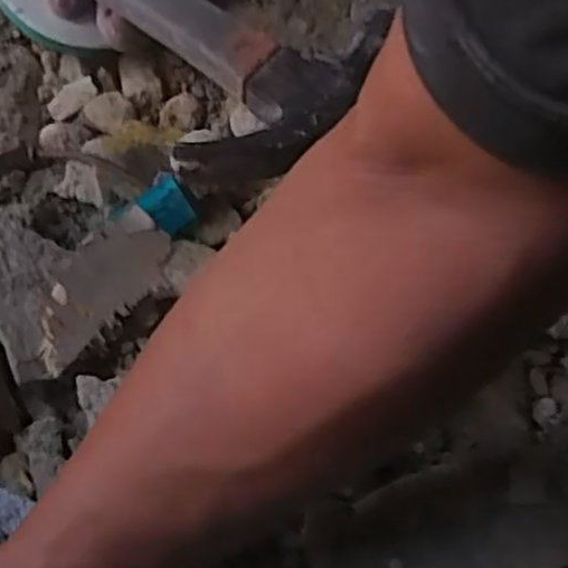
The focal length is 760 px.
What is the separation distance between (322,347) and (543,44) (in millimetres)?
87

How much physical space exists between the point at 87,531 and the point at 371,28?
26.7 cm

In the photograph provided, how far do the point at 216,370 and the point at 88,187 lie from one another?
0.223 metres

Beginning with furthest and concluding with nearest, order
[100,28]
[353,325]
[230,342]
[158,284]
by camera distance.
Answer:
[100,28]
[158,284]
[230,342]
[353,325]

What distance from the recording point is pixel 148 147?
419 mm

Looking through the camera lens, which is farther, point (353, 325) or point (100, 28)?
point (100, 28)

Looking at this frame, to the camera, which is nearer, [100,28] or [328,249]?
[328,249]

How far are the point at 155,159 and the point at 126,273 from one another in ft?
0.255

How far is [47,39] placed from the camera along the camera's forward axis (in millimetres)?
438

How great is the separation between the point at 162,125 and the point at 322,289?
263 millimetres

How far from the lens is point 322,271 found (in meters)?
0.197

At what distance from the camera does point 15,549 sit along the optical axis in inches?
10.02

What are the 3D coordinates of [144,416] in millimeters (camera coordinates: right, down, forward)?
(-43, 41, 232)

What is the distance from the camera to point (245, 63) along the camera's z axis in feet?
1.212

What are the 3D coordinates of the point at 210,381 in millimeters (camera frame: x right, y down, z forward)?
(-21, 28, 213)

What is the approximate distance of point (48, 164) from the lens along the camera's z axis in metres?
0.424

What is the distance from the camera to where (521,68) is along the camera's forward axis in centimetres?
14.0

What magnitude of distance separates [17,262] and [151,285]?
65 millimetres

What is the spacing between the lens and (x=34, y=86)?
43.9cm

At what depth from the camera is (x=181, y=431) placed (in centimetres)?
21.7

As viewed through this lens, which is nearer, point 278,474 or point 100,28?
point 278,474

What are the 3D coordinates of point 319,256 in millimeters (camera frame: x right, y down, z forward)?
(9, -6, 199)

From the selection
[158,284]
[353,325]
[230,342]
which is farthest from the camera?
[158,284]
